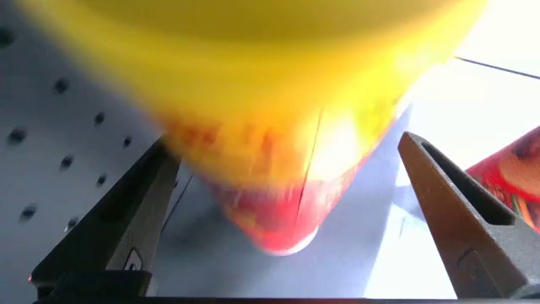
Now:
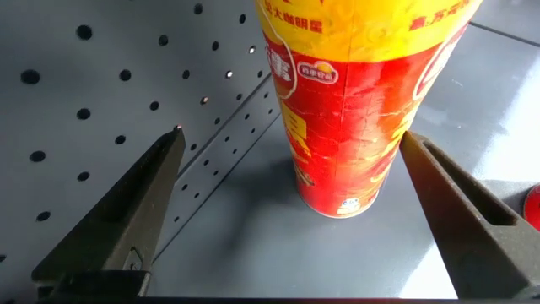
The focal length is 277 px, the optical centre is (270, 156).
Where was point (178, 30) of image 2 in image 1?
[38, 118]
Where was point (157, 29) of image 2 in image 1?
[1, 127]
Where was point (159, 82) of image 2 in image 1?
[28, 184]
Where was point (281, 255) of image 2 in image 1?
out of view
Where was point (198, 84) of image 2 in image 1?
[89, 166]
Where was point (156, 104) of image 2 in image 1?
[31, 209]
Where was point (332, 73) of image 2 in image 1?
moved
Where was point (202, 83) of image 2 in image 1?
[93, 163]
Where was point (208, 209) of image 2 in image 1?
hidden
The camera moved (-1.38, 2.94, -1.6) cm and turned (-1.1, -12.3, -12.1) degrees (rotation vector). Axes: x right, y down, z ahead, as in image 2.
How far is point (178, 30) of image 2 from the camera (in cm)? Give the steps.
In image 1: (38, 118)
Lens distortion: small
Corrected for the turn = (38, 118) rotated by (1.1, 12.3, 12.1) degrees = (135, 82)
Shift in y = 82 - 30 = 52 px
Pixels from centre = 82 - 156 = -74 px
Depth = (focal length * move down - pixels from centre * move ahead) / shift = (277 * 2.94 - (-74) * (-1.6)) / 52 = (814.38 - 118.4) / 52 = 695.98 / 52 = 13.4 cm
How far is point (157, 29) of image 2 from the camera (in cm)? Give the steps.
In image 1: (1, 127)
Lens distortion: small
Corrected for the turn = (1, 127) rotated by (1.1, 12.3, 12.1) degrees = (107, 85)
Shift in y = 85 - 29 = 56 px
Pixels from centre = 85 - 156 = -71 px
Depth = (focal length * move down - pixels from centre * move ahead) / shift = (277 * 2.94 - (-71) * (-1.6)) / 56 = (814.38 - 113.6) / 56 = 700.78 / 56 = 12.5 cm
